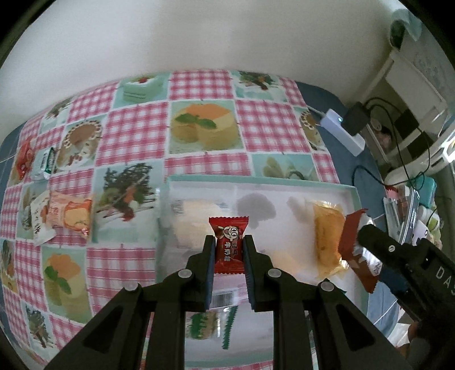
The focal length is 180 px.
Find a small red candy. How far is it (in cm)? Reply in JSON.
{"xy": [229, 245], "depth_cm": 11.1}
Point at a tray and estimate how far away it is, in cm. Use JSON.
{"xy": [353, 190], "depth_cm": 23.3}
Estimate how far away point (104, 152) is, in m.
0.23
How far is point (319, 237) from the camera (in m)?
0.21
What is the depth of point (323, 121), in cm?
30.6
